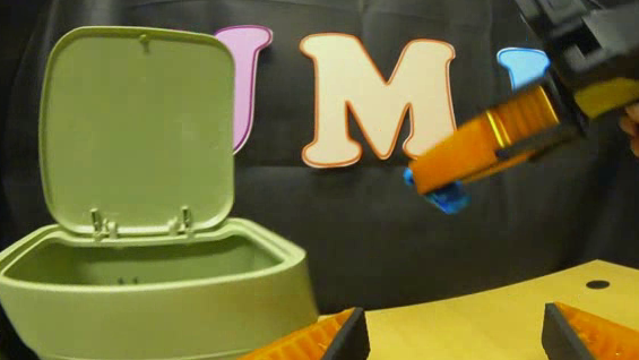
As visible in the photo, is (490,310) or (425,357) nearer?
(425,357)

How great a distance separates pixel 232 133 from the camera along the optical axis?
0.33 meters

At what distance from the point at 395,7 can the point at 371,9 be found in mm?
57

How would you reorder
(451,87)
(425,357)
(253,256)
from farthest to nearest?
(451,87) > (425,357) > (253,256)

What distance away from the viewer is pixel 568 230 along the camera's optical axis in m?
0.72

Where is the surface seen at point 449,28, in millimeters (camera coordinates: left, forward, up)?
(-276, 707, 392)

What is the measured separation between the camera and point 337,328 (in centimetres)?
13.3

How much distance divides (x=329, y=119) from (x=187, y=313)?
22.37 inches

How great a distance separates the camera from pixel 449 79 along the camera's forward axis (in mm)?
704

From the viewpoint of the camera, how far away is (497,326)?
54.7 centimetres

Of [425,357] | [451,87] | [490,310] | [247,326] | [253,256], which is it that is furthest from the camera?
[451,87]

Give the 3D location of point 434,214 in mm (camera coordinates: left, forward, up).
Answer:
(-231, 699, -83)

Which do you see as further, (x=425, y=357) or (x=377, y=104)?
(x=377, y=104)

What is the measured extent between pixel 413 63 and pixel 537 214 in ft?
1.61

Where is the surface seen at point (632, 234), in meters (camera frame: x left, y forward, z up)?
(-0.869, 0.728, -0.217)

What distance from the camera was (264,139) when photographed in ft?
2.18

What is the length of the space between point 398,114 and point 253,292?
596 millimetres

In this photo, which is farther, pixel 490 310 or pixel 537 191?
pixel 537 191

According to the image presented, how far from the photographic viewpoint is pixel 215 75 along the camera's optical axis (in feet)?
1.01

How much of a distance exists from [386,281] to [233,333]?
1.909ft

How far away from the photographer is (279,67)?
66.2 cm

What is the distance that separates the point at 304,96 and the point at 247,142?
0.477ft

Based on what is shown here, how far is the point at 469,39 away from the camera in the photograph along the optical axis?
0.71 meters
